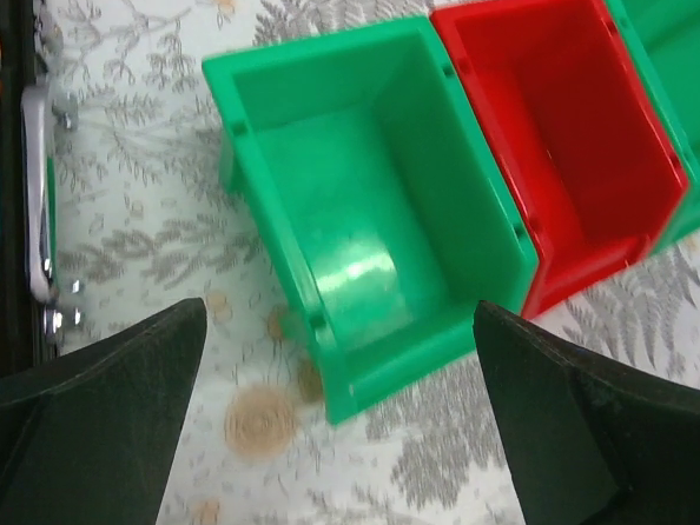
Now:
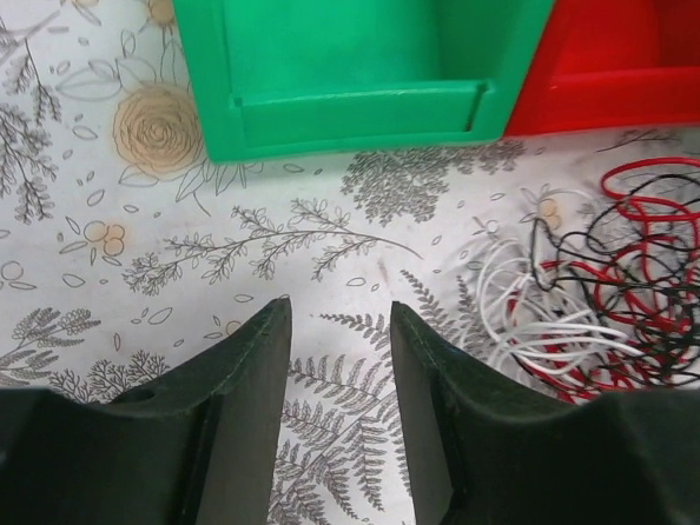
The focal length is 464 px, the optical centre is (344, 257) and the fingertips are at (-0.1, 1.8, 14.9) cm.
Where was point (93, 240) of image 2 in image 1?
[193, 514]
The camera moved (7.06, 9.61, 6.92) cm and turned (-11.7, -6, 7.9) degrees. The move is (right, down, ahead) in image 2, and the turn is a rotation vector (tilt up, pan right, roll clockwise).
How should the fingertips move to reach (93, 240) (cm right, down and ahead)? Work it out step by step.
Match in image 1: (193, 514)
Lens distortion: small
With the camera's turn undone = (193, 514) rotated by (11.7, 6, -7.9) degrees = (282, 410)
Parallax in x = 282 - 93 = 189 px
Pixels from centre = 282 - 344 = -62 px
Depth = (focal length * move right - pixels from centre * move ahead) / parallax = (464 * 7.06 - (-62) * 6.92) / 189 = (3275.84 - (-429.04)) / 189 = 3704.88 / 189 = 19.6 cm
Right of the camera = (x - centre x) * depth / focal length = (93 - 344) * 19.6 / 464 = -10.6 cm
Down from the camera = (y - centre y) * depth / focal length = (240 - 257) * 19.6 / 464 = -0.7 cm
From the fingertips = (right, down, depth) - fingertips = (-10.6, -0.7, 19.6) - (-0.1, 1.8, 14.9) = (-10.5, -2.5, 4.7) cm
Between the fingers? no
